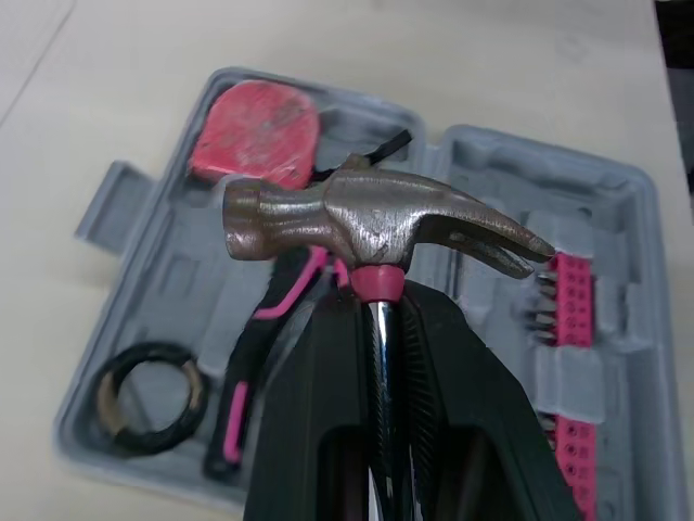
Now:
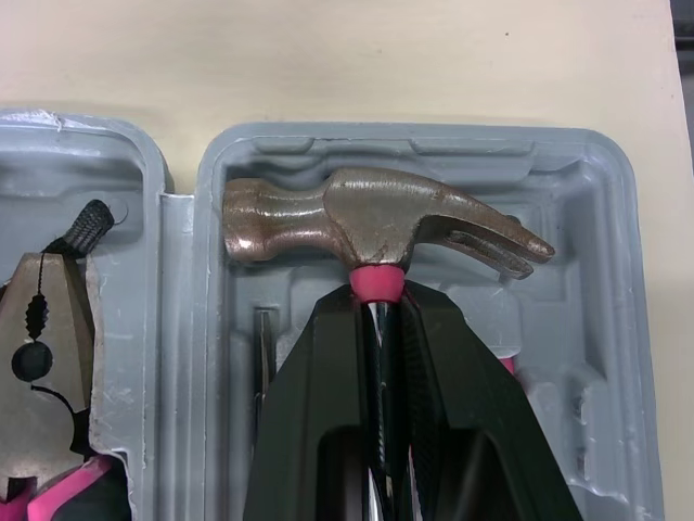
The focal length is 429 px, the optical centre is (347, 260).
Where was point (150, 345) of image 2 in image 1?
hidden
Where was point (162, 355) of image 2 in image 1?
hidden
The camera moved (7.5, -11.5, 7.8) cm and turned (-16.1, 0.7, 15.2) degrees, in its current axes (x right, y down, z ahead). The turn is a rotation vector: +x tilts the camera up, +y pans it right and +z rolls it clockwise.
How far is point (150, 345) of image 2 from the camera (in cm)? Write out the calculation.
Match in image 1: hidden, so can't triangulate
Depth by eye ~ 10.6 cm
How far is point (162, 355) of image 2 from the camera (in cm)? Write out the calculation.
Match in image 1: hidden, so can't triangulate
Depth by eye ~ 10.8 cm
